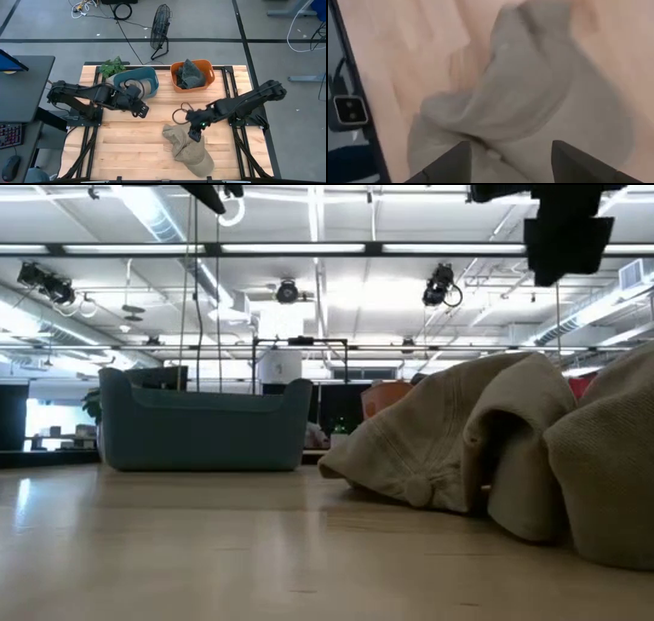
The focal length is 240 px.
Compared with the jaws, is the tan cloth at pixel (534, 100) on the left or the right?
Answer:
Right.
